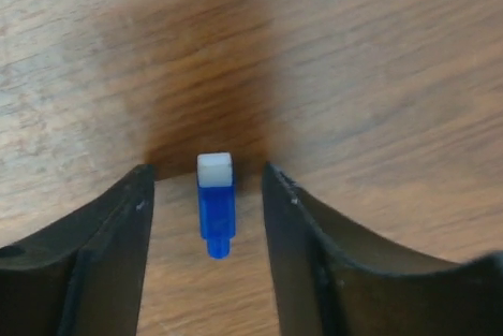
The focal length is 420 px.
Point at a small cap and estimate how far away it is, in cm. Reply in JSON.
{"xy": [215, 204], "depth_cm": 14.6}
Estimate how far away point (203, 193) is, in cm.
14.5
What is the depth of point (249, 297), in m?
0.181
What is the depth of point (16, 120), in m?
0.142
